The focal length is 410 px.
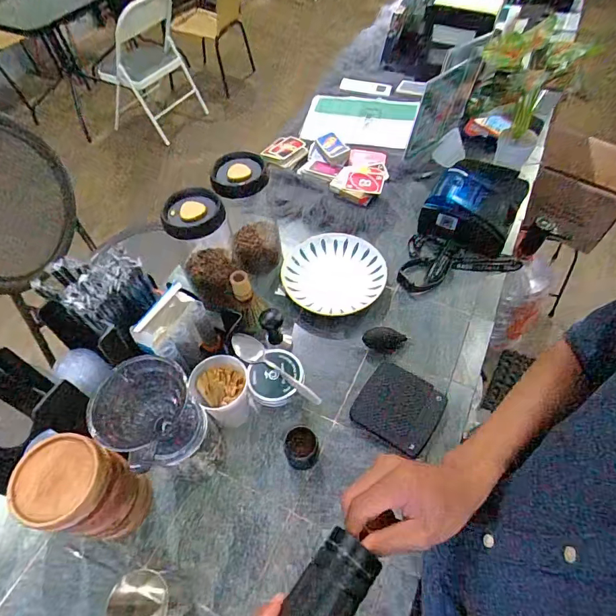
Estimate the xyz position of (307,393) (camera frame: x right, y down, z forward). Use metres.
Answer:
(-0.001, 0.129, 0.624)

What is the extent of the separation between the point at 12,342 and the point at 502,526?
8.526 ft

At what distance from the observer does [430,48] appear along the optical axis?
1204 millimetres

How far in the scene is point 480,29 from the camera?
1.228 m

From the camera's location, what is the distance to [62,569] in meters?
0.570

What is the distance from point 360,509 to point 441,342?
1.427ft

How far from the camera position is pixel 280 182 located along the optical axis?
3.286 feet

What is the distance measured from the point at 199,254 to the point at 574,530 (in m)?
0.672

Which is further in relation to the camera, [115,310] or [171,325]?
[171,325]

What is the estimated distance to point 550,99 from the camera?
1122mm

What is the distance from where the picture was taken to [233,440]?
0.661 meters

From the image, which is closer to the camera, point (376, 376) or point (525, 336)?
point (376, 376)

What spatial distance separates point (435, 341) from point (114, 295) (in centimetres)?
53.8

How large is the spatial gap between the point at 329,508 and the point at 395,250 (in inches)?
20.49

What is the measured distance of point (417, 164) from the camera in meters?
1.044

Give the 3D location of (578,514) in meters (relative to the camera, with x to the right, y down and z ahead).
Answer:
(0.263, 0.201, 0.400)

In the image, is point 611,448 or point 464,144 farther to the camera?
point 464,144

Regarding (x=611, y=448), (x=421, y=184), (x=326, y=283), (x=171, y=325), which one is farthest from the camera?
(x=421, y=184)

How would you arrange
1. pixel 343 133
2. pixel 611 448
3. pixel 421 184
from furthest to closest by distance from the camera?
1. pixel 343 133
2. pixel 421 184
3. pixel 611 448

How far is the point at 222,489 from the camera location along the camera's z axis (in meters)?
0.618

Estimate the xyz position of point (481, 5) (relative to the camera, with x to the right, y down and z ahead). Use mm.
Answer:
(551, -958, 1301)

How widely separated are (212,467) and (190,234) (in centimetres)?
36.5

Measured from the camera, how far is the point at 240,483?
2.038ft
